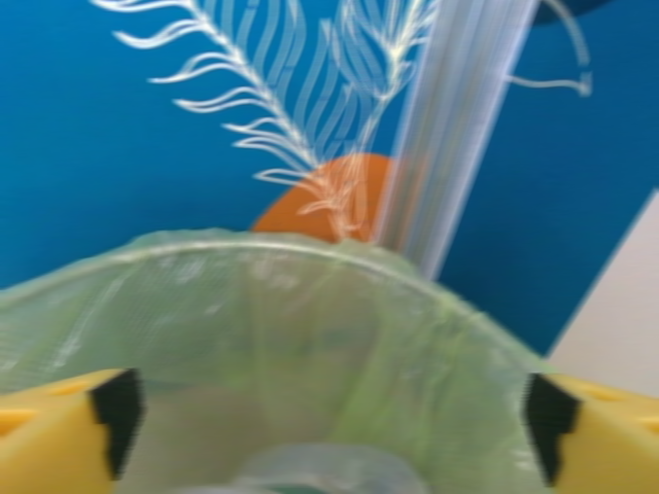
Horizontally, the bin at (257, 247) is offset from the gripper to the left.
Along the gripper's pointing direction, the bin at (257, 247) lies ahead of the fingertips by 5.2 inches.
